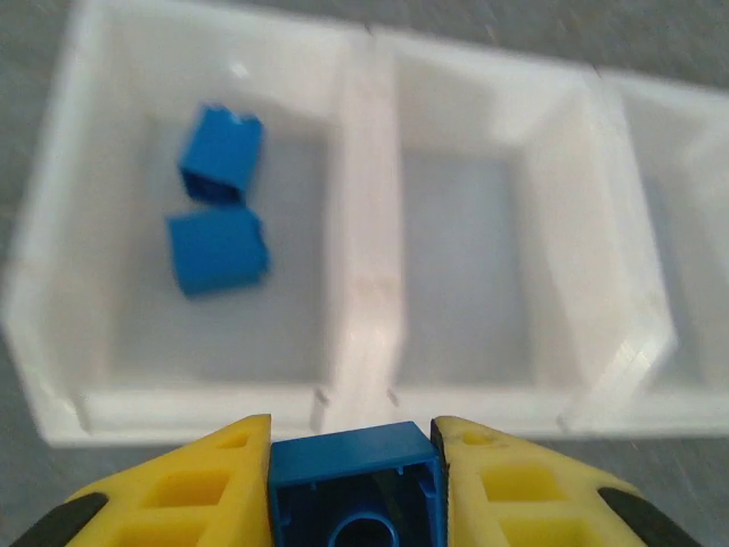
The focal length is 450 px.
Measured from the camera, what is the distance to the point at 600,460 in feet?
0.821

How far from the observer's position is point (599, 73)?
22.9cm

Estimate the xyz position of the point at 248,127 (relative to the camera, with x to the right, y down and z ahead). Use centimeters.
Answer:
(-5.6, -7.6, 22.9)

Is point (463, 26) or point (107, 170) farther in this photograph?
point (463, 26)

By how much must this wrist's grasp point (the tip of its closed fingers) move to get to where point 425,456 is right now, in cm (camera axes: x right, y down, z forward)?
(1.0, -0.3, -1.6)

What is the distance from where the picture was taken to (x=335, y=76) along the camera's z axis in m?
0.216

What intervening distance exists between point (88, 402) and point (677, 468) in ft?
1.014

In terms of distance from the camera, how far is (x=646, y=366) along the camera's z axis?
0.196 metres

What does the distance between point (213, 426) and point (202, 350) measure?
4.9 centimetres

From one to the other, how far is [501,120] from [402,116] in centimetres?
5.7

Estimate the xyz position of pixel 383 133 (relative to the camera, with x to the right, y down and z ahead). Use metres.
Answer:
(0.010, -0.059, 0.189)

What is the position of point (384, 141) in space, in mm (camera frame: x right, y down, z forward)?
(11, -56, 188)

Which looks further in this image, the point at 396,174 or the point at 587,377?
the point at 587,377

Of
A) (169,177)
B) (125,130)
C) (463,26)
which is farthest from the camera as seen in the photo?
(463,26)

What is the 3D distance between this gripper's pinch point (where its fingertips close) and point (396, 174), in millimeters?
119

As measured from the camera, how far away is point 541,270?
0.251 m

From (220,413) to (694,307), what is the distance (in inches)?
11.49

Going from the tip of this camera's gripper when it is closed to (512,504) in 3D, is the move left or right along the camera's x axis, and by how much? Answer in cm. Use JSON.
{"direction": "right", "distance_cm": 1.9}

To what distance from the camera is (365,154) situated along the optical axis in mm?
184

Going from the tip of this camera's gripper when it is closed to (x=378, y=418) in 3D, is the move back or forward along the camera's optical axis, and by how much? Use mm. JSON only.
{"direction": "forward", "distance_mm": 96}

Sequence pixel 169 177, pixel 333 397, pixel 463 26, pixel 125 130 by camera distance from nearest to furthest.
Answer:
pixel 333 397 → pixel 125 130 → pixel 169 177 → pixel 463 26

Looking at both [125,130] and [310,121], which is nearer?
[125,130]

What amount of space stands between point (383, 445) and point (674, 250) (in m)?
0.305

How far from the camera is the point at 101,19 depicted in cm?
17.8

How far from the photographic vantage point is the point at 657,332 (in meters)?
0.188

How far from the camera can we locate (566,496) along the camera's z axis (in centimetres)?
6.1

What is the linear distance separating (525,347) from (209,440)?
217 millimetres
